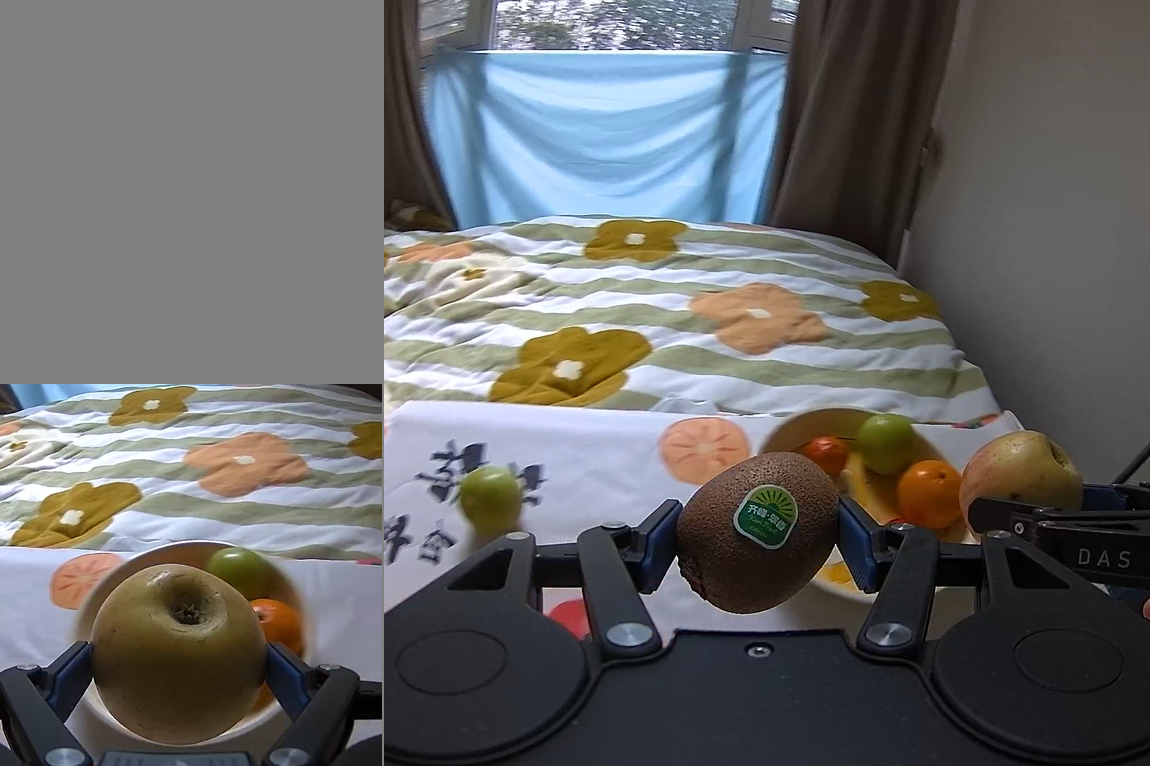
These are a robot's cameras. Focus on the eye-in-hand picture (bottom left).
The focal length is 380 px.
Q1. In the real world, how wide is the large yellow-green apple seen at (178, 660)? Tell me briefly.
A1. About 56 mm across.

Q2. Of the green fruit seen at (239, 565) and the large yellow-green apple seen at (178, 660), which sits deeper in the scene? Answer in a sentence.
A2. That would be the green fruit.

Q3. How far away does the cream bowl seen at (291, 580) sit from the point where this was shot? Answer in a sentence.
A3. The depth is 309 mm.

